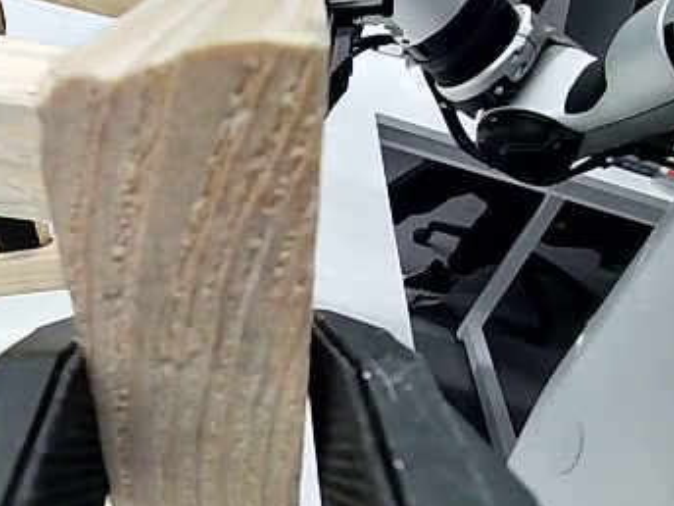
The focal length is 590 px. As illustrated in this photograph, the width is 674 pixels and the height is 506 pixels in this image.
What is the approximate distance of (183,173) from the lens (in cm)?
6.6

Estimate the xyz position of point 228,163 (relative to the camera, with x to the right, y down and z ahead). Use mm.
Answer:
(-14, -11, 74)

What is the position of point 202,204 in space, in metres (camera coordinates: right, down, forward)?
(-0.017, -0.006, 0.072)

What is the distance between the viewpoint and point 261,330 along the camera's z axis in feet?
0.25

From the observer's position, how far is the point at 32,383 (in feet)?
0.21

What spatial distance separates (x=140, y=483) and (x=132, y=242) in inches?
1.58

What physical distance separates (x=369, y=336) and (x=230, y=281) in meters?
0.02

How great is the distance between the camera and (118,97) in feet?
0.20

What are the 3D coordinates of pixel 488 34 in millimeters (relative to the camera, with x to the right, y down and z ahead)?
(94, -140, 420)

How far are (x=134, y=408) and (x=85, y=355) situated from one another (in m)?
0.01

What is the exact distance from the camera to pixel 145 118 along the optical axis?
0.06m

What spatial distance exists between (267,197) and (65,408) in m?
0.03

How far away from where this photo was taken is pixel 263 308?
75 millimetres

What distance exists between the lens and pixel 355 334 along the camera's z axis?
0.08 m

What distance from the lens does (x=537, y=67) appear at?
1.450ft

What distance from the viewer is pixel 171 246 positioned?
0.225ft

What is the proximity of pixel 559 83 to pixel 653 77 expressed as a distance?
0.06m
